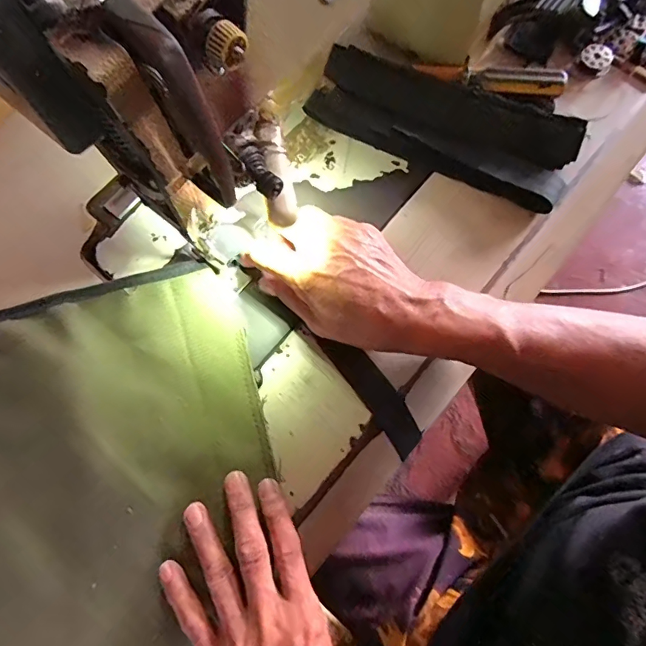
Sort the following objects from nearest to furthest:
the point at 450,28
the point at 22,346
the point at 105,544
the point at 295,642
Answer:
the point at 295,642 → the point at 105,544 → the point at 22,346 → the point at 450,28

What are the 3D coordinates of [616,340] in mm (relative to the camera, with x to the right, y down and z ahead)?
(183, 11, 286)

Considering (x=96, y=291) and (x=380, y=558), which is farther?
(x=380, y=558)

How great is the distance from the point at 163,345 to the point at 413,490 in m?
0.784

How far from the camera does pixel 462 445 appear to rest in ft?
3.426

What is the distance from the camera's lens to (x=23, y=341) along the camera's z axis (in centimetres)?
34.8

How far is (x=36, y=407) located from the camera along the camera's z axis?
0.335 metres

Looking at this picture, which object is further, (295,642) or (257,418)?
(257,418)

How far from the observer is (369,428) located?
1.091 ft

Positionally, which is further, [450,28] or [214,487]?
[450,28]

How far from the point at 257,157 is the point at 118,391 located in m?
0.200

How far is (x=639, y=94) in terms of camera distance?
39.8 centimetres

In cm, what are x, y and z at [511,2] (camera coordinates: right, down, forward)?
(15.9, -27.0, 38.8)

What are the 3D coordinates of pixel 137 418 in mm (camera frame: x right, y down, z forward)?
(-134, 68, 331)

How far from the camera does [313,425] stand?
1.094ft

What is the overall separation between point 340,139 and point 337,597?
432 mm

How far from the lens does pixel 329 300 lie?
11.56 inches

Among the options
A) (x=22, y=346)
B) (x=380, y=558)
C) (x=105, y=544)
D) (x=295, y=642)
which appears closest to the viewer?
(x=295, y=642)

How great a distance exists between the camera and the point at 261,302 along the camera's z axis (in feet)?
1.188

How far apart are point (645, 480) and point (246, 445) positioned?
1.246 ft

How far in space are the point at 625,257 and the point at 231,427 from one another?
120.4 cm

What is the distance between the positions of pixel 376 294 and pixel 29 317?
0.269m

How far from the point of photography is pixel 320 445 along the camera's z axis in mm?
329
